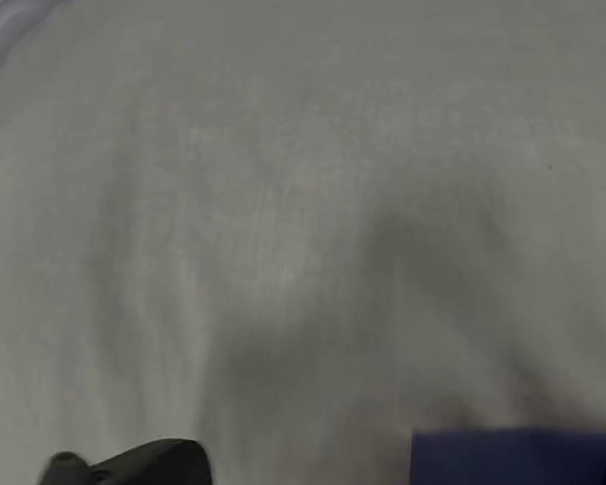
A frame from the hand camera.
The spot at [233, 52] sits 9 inches from the camera.
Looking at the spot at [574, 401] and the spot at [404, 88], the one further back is the spot at [404, 88].
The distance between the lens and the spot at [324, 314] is 5 inches.
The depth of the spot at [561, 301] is 4 inches.
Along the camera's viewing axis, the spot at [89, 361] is 6 inches out.
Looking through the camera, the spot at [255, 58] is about 9 inches away.
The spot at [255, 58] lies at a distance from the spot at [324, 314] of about 7 inches.
